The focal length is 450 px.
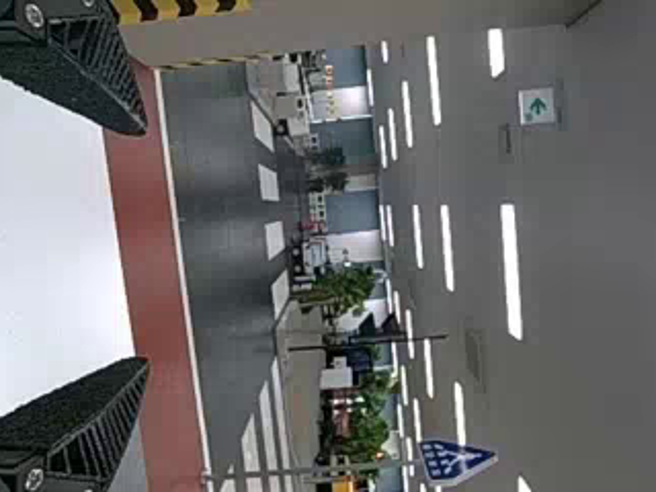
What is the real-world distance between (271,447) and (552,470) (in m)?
3.172

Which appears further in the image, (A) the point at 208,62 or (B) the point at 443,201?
(B) the point at 443,201

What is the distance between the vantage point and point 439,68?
5974 millimetres

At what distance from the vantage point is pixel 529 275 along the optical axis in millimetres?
3763

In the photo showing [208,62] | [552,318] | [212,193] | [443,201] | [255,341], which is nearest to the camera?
[208,62]

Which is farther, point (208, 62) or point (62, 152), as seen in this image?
point (208, 62)

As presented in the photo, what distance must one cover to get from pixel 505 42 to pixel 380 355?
966.6 cm

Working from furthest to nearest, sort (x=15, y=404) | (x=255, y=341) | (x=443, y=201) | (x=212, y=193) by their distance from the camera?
(x=443, y=201) → (x=255, y=341) → (x=212, y=193) → (x=15, y=404)

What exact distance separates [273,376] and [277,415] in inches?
20.71

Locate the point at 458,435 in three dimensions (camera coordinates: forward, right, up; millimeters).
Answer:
(6884, 2012, -2937)

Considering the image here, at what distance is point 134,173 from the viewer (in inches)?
101.88

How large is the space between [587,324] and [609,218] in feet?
2.529

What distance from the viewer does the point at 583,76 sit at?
2.699 metres

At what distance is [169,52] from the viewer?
260.9 centimetres

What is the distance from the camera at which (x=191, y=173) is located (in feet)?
11.883

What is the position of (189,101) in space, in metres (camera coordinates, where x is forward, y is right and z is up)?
(3.725, -1.167, 1.218)

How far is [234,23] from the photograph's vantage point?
7.564ft

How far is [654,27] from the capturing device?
208.0 cm

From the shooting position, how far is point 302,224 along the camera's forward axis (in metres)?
10.820

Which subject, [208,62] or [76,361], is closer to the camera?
[76,361]

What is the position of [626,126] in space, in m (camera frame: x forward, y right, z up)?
(2.346, 1.578, 0.635)

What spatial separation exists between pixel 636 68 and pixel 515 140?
61.27 inches

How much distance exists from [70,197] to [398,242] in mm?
9643
